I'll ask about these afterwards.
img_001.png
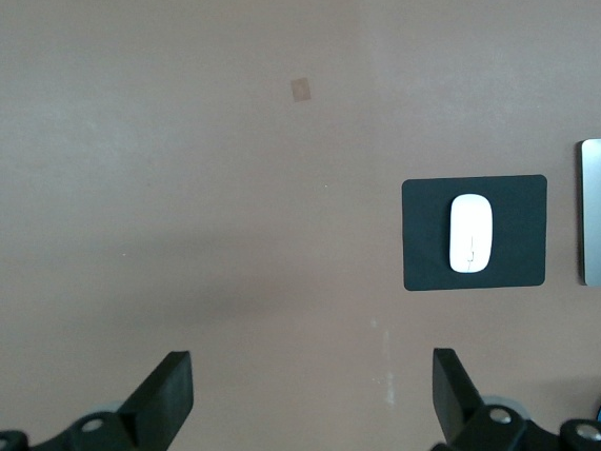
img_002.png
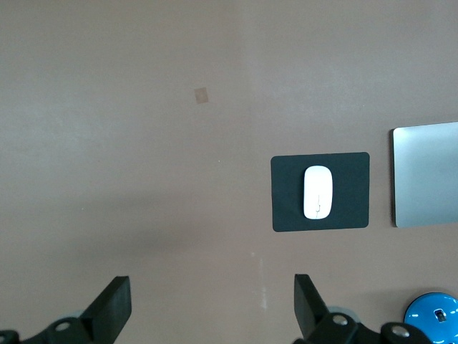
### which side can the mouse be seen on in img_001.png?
Right.

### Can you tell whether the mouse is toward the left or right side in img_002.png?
Right.

